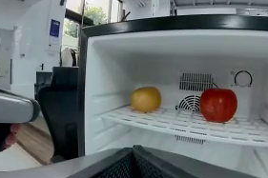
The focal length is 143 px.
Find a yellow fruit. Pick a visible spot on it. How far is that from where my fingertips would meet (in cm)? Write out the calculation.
Where the fingertips would meet: pixel (124, 142), depth ≈ 10.7 cm
Yellow fruit: pixel (146, 99), depth ≈ 31.2 cm
Ahead = object depth - fingertip depth = 31.2 - 10.7 = 20.5 cm
Right of the fingertips ≈ 3.6 cm
Down from the fingertips ≈ 0.2 cm
Distance = √(ahead² + right² + down²) = √(20.5² + 3.6² + 0.2²) = 20.8 cm
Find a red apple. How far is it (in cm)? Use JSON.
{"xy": [217, 105], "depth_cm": 24.9}
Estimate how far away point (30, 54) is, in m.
2.70
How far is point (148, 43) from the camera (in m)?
0.25
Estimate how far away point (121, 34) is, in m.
0.23
